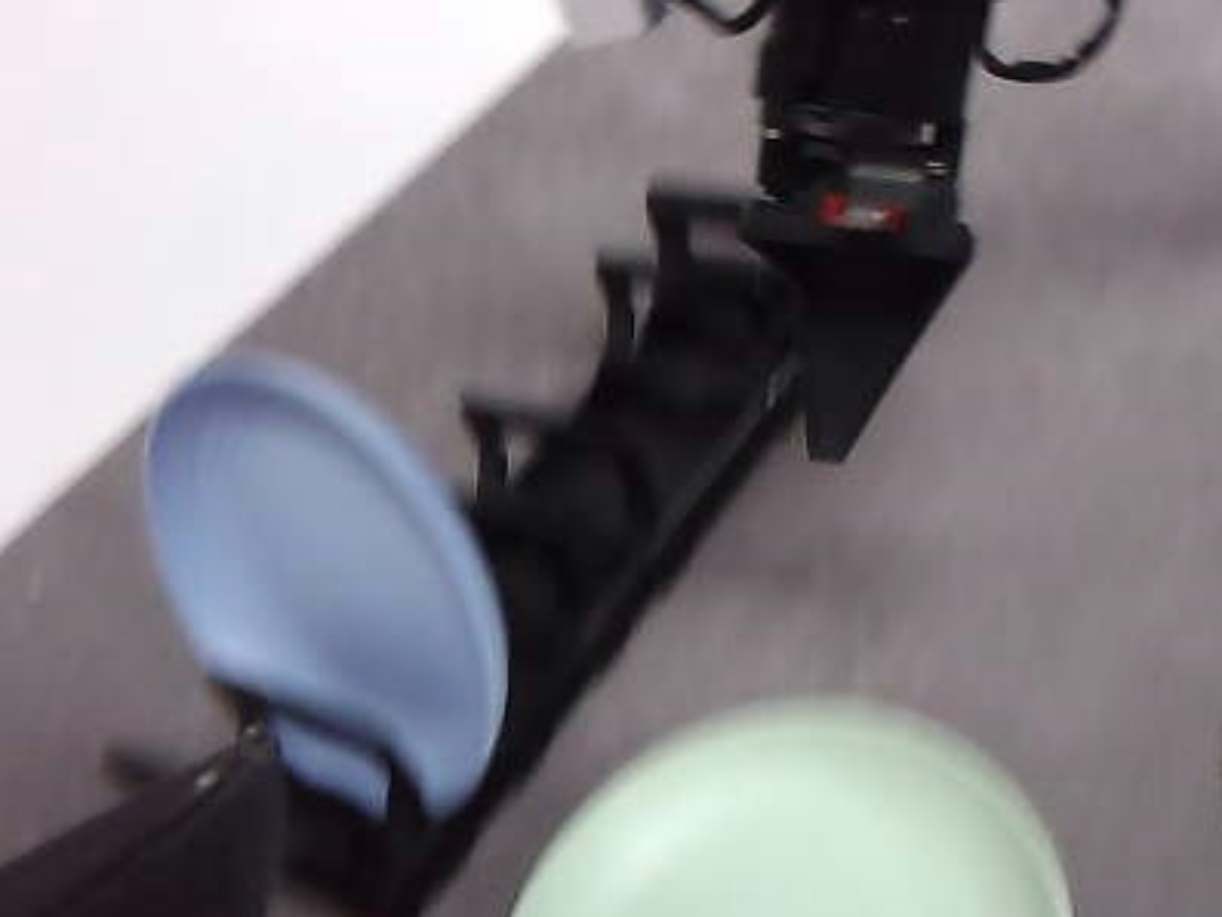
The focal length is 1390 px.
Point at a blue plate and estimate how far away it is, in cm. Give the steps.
Location: (327, 586)
Endpoints: (173, 397), (485, 767)
Apparent span = √((485 - 173)² + (767 - 397)²) = 484 px
Real span ≈ 19.4 cm
Distance from the camera = focal length × real span / apparent span = 1390 × 19.4 / 484 = 55.7 cm
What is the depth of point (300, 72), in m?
0.92
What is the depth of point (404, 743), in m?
0.56
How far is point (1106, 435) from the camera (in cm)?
62.8
